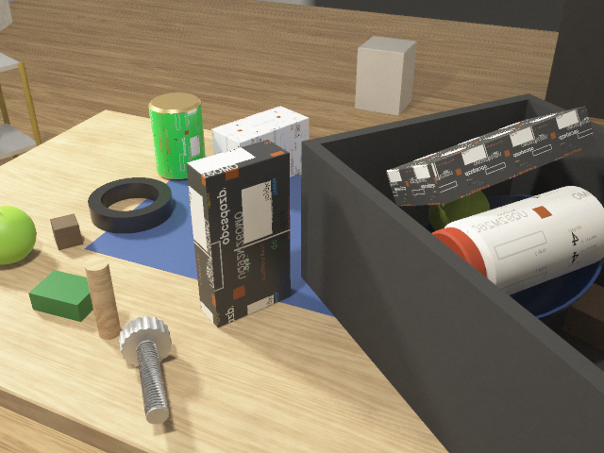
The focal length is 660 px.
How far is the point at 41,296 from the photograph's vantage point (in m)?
0.690

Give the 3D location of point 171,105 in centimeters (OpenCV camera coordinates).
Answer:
(-18.2, -16.9, 91.4)

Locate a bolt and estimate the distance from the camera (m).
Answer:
(146,351), 0.605 m

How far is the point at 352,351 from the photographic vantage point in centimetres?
65.4

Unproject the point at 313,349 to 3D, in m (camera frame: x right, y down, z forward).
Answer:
(0.012, 0.122, 0.655)

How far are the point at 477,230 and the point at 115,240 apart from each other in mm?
469

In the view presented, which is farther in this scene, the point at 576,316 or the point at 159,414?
the point at 576,316

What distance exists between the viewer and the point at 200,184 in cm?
60.2

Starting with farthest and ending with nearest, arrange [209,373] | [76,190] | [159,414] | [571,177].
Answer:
1. [76,190]
2. [571,177]
3. [209,373]
4. [159,414]

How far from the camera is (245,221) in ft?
2.098

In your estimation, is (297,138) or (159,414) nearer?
(159,414)

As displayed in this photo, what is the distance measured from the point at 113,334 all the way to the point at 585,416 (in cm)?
44.9

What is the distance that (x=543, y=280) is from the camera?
576 millimetres

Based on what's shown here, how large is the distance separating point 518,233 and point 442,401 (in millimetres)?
152

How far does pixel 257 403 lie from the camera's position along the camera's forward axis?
59.5 centimetres

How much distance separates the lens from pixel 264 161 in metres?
0.621

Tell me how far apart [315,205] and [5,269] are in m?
0.383

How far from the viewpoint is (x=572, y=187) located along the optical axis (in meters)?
0.605
